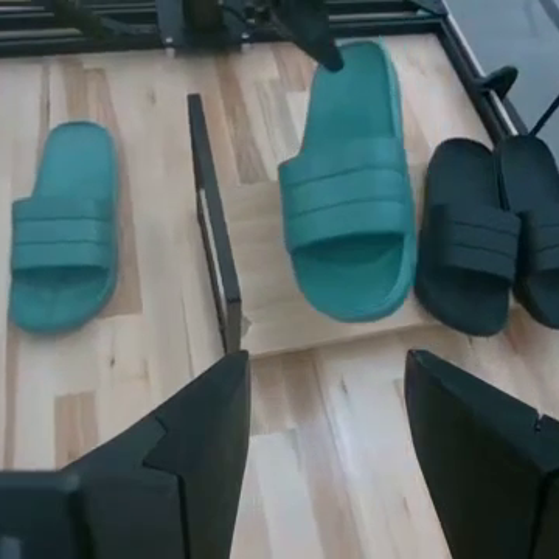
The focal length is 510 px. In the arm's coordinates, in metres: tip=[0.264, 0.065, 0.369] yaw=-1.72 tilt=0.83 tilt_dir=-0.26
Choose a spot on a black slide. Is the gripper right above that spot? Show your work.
Black slide: pixel (468, 250)
Spot straight below the gripper: (244, 495)
Error right in the picture ~ 0.205 m
Error up in the picture ~ 0.214 m
Picture right, in the arm's axes = (cos(yaw), sin(yaw)) = (cos(-1.72), sin(-1.72)) = (-0.149, -0.989)
Picture up, in the arm's axes = (-sin(yaw), cos(yaw)) = (0.989, -0.149)
Move = error right * picture right + error up * picture up = 0.205 * (-0.149, -0.989) + 0.214 * (0.989, -0.149) = (0.181, -0.235) m
Target = tip + move = (0.264, 0.065) + (0.181, -0.235) = (0.445, -0.170) m
Distance to move = sqrt(0.181**2 + (-0.235)**2) = 0.297 m
Lined up (within 0.02 m)? 0.297 >= 0.02, so no
